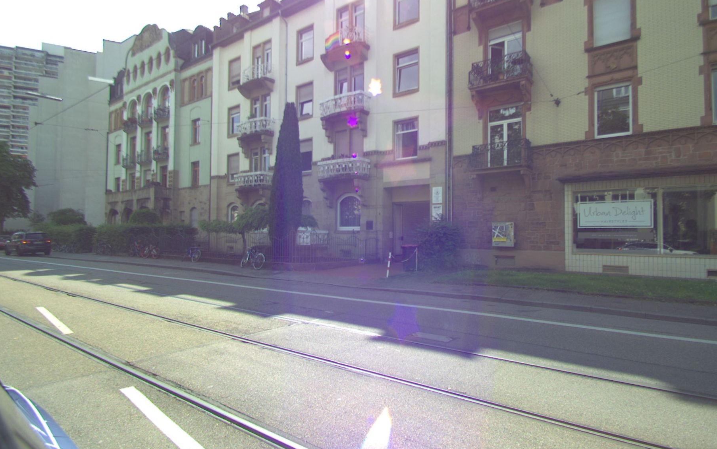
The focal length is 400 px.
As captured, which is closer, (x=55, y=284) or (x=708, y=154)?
(x=55, y=284)

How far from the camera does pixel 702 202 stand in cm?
1758

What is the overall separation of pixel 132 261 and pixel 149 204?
10.9 meters

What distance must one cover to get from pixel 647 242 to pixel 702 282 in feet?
21.8

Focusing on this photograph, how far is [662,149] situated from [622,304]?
7914 mm

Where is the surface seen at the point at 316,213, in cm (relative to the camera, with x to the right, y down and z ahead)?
(-256, -63, 2406)

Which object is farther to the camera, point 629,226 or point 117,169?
point 117,169

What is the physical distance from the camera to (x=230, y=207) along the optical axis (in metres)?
29.7

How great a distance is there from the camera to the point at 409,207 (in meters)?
23.2

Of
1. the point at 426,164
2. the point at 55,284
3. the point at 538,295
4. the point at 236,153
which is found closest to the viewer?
the point at 538,295

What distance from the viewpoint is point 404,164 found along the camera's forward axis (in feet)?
65.5

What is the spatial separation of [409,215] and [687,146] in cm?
1278

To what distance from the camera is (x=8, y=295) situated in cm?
958

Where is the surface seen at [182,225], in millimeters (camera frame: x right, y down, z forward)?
(-12813, 52, 28664)

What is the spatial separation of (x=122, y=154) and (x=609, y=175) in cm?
4150

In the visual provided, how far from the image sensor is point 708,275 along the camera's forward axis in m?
13.2

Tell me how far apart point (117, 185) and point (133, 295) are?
38.4 metres

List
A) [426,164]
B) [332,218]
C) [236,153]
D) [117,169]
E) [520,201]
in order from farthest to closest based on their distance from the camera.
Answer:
[117,169] > [236,153] > [332,218] > [426,164] > [520,201]

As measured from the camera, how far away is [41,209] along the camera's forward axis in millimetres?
60934

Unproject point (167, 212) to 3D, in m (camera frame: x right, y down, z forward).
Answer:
(-16.08, -0.94, 33.17)

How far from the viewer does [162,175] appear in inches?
1389

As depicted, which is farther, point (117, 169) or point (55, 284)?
point (117, 169)

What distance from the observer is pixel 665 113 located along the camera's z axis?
14.0 meters
